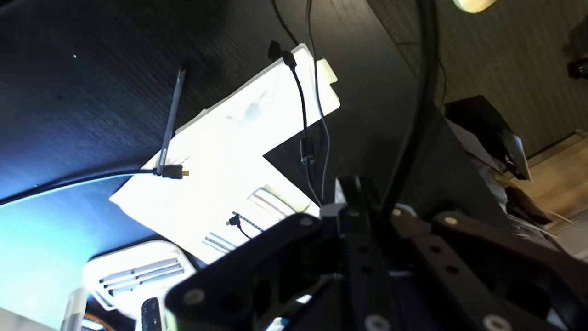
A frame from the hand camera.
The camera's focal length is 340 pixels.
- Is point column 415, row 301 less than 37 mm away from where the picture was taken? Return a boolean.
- false
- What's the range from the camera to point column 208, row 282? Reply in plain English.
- 91 mm, roughly.
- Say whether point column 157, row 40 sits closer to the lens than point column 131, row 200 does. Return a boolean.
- true
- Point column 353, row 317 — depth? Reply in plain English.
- 71 mm from the camera.
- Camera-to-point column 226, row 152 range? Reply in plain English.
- Depth: 483 mm.
